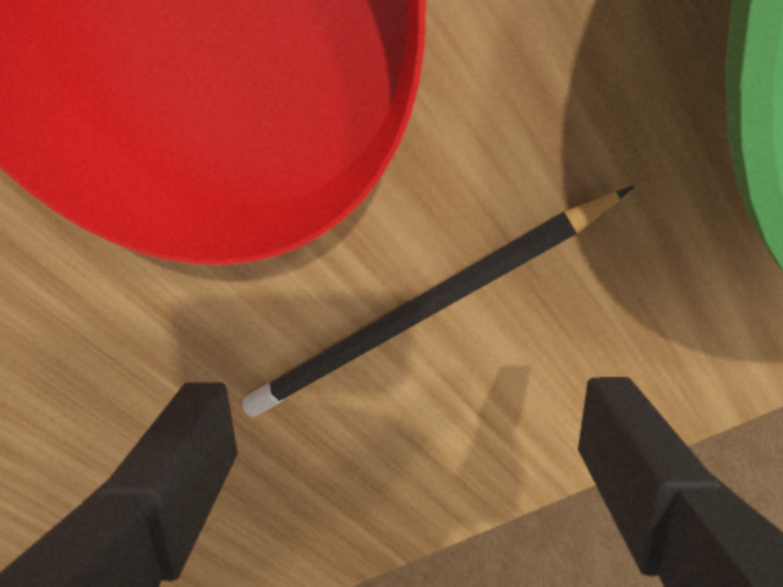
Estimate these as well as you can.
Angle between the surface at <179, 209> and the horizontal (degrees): 80
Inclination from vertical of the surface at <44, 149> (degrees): 5
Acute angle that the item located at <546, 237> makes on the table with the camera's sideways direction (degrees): 36
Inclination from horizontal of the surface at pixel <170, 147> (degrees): 0
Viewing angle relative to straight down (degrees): 31
